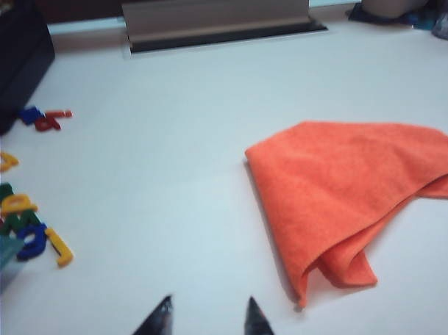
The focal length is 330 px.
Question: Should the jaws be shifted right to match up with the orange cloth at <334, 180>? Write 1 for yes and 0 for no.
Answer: 1

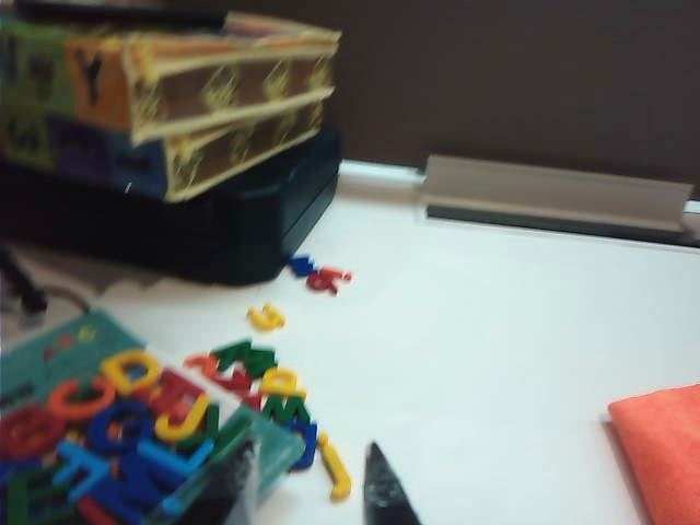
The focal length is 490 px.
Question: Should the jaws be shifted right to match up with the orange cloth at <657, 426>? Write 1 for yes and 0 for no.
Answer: 1

